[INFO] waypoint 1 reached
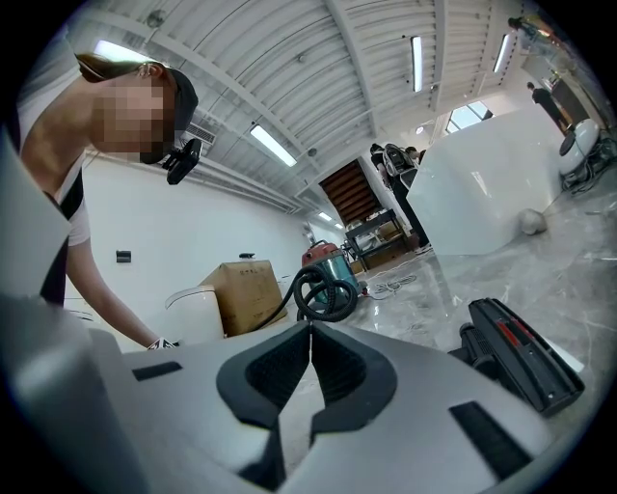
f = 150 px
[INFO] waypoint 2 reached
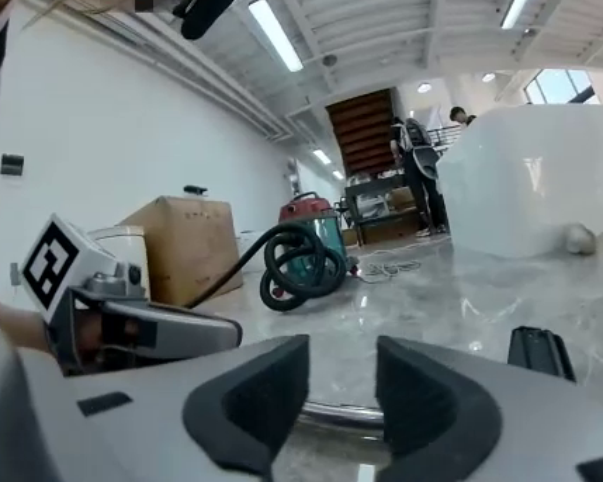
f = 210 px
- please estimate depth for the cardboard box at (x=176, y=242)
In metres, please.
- Approx. 1.17 m.
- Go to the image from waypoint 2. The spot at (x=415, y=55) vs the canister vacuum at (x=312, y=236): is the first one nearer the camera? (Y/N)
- N.
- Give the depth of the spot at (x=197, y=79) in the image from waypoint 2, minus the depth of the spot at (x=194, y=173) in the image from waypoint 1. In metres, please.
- 0.39 m.
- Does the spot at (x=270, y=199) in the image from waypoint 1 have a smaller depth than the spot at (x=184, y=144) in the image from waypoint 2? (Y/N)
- N.
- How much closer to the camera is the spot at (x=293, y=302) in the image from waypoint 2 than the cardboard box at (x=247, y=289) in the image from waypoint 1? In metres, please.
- 0.52 m.
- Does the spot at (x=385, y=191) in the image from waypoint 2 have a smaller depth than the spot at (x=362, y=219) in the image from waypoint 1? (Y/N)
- Y.
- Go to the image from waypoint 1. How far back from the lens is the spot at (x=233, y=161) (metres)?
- Approx. 2.41 m.
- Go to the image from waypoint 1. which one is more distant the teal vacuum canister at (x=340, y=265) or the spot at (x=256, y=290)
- The spot at (x=256, y=290).
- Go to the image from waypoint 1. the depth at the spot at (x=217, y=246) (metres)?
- Approx. 2.04 m.
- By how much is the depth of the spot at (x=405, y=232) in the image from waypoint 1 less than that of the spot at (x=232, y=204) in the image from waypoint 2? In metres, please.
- 0.47 m.
